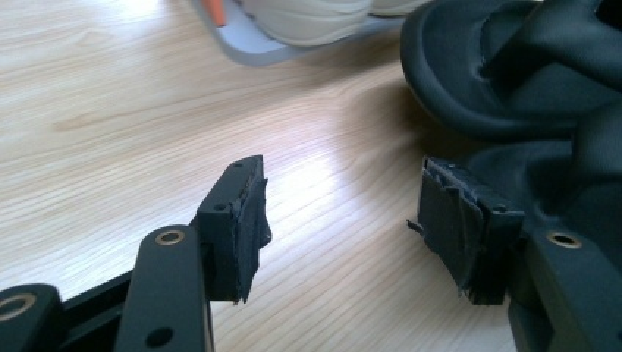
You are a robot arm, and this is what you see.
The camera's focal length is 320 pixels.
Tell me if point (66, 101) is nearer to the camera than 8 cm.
No.
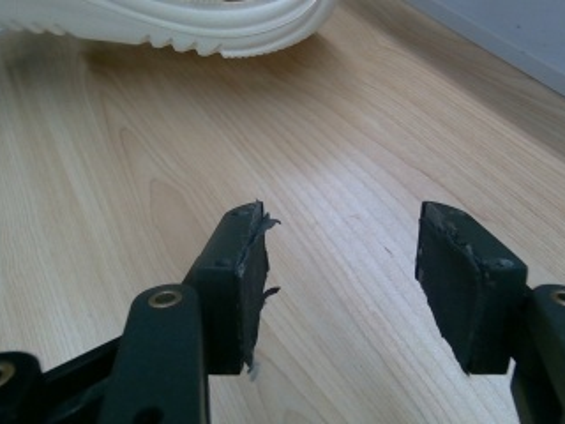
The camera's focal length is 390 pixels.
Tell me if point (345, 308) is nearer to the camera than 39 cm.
Yes.
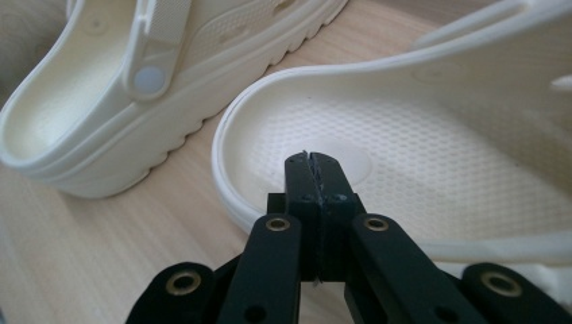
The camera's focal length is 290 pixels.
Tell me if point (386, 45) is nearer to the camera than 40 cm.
Yes.
